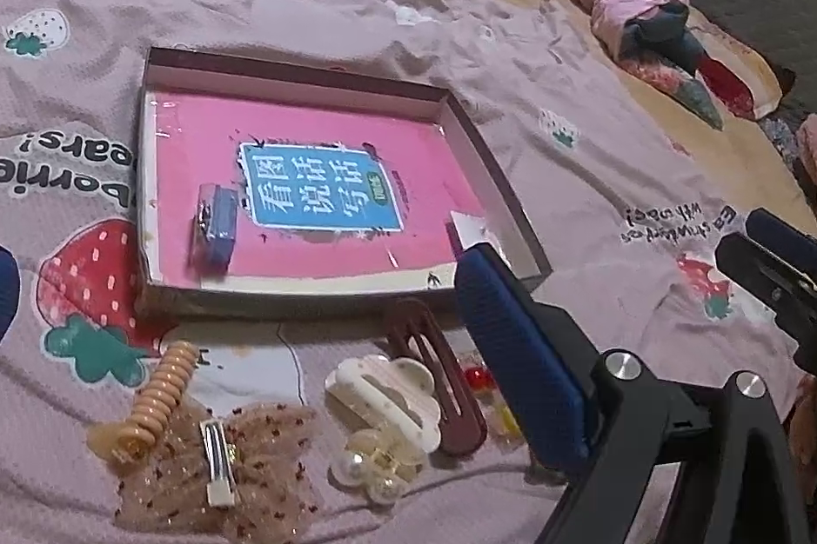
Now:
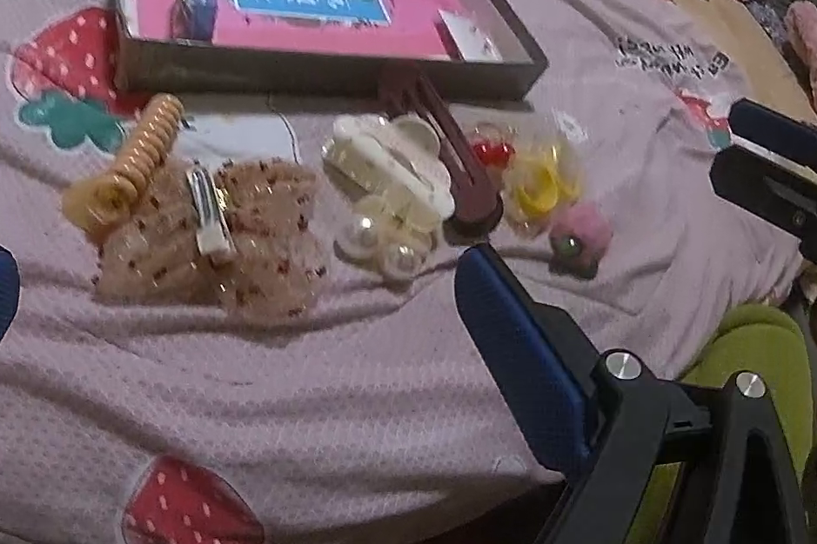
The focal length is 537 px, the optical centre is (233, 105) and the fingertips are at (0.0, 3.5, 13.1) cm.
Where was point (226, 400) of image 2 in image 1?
out of view
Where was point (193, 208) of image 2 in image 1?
[205, 461]
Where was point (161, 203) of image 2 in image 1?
[176, 450]
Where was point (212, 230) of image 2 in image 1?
[220, 484]
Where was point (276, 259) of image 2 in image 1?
[274, 505]
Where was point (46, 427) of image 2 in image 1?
out of view
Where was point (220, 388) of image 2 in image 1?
out of view
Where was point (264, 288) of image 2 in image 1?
[262, 525]
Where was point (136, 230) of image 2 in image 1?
[153, 476]
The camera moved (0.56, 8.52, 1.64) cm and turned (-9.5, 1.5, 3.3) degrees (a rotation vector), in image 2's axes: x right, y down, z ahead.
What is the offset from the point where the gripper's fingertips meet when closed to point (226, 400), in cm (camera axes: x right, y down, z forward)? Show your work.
Same point in image 1: out of view, so can't triangulate
Depth by eye ≈ 17.4 cm
Right of the camera ≈ -0.3 cm
Down from the camera ≈ 10.7 cm
From the fingertips = (right, down, depth) - fingertips = (-0.3, 10.7, 17.4) - (0.0, 3.5, 13.1) = (-0.3, 7.2, 4.3) cm
Would the fingertips close on that exact spot? no
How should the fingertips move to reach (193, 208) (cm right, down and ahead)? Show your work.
Same point in image 1: (205, 461)
Lens distortion: too large to triangulate
Depth by eye ≈ 21.4 cm
Right of the camera = (x - centre x) · depth / focal length = (193 - 233) · 21.4 / 537 = -1.6 cm
Down from the camera = (y - centre y) · depth / focal length = (208 - 105) · 21.4 / 537 = 4.1 cm
From the fingertips = (right, down, depth) - fingertips = (-1.6, 4.1, 21.4) - (0.0, 3.5, 13.1) = (-1.6, 0.6, 8.3) cm
Would the fingertips close on that exact spot? no
